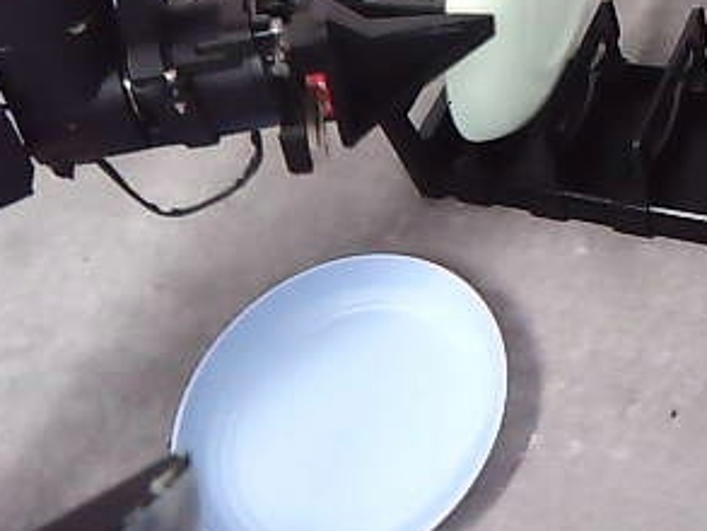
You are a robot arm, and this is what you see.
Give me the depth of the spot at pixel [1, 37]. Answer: Roughly 431 millimeters.
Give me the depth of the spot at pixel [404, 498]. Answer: Roughly 581 millimeters.
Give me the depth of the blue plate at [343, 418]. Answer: Roughly 625 millimeters.
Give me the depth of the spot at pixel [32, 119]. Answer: Roughly 459 millimeters.
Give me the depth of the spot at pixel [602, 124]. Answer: Roughly 653 millimeters.
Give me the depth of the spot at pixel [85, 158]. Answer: Roughly 479 millimeters.
